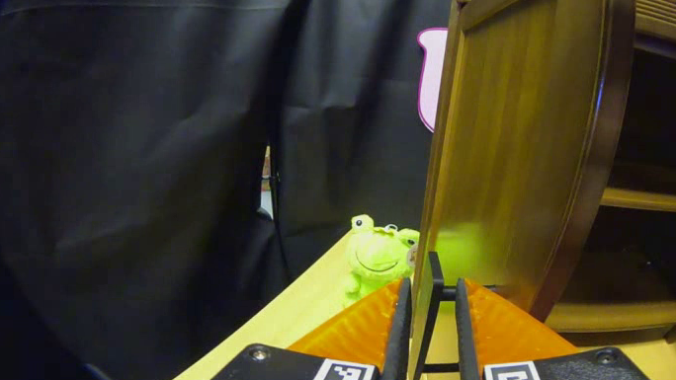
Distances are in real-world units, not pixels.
Prompt: Judging from the image, how far is the spot at (340, 120) from the spot at (567, 85)?
Response: 59.7 cm

Prompt: From the camera, how far is the spot at (543, 346)?
Response: 7.6 cm

Prompt: For this image, determine the depth of the spot at (340, 120).
Response: 66.8 cm

